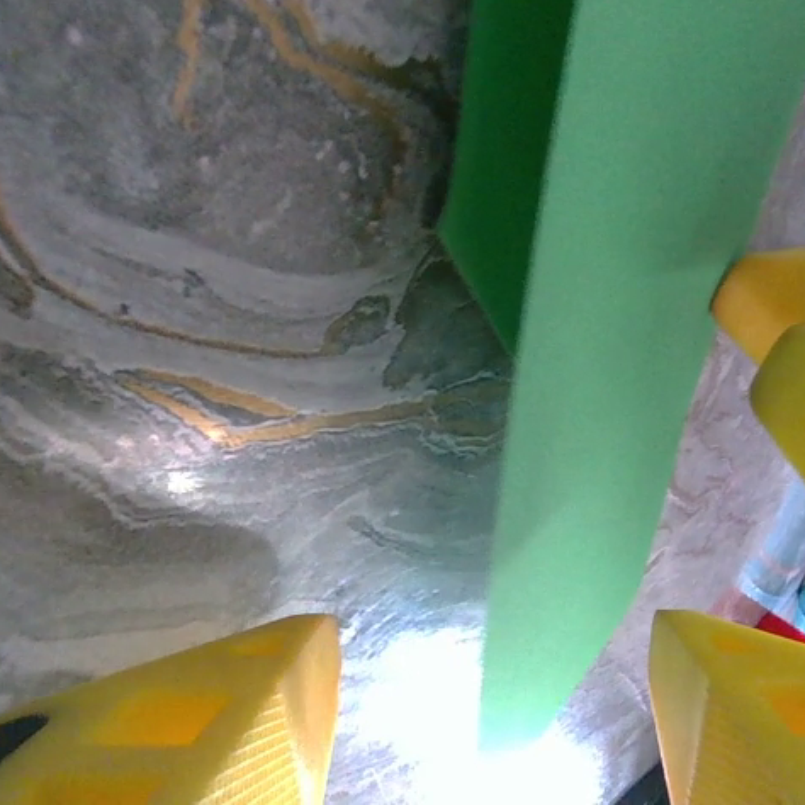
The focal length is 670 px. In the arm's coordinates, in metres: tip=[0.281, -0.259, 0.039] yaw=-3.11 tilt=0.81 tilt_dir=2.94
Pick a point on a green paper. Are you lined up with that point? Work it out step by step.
Green paper: pixel (612, 177)
Going straight down, the gripper lands at: (379, 553)
Offset right in the image ~ 0.043 m
Offset up in the image ~ 0.053 m
Image right, in the arm's axes = (cos(yaw), sin(yaw)) = (cos(-3.11), sin(-3.11)) = (-1.000, -0.032)
Image up, in the arm's axes = (-sin(yaw), cos(yaw)) = (0.032, -1.000)
Move = offset right * image right + offset up * image up = 0.043 * (-1.000, -0.032) + 0.053 * (0.032, -1.000) = (-0.041, -0.054) m
Target = tip + move = (0.281, -0.259) + (-0.041, -0.054) = (0.240, -0.313) m
Distance to move = sqrt((-0.041)**2 + (-0.054)**2) = 0.068 m
Lined up (within 0.02 m)? 0.068 >= 0.02, so no
